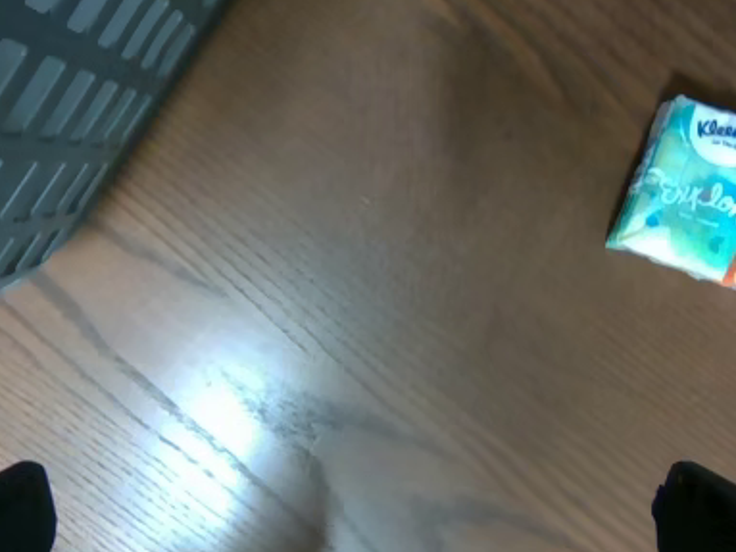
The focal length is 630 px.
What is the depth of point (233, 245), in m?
0.330
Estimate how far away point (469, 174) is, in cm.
31.8
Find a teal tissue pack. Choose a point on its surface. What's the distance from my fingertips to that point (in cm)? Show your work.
Where the fingertips would meet: pixel (342, 501), depth ≈ 9.5 cm
Teal tissue pack: pixel (683, 224), depth ≈ 28.4 cm
Ahead = object depth − fingertip depth = 28.4 − 9.5 = 18.9 cm
Right of the fingertips ≈ 15.4 cm
Down from the fingertips ≈ -6.0 cm
Straight-line distance = √(ahead² + right² + down²) = √(18.9² + 15.4² + (-6.0)²) = 25.1 cm
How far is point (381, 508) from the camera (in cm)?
33.9
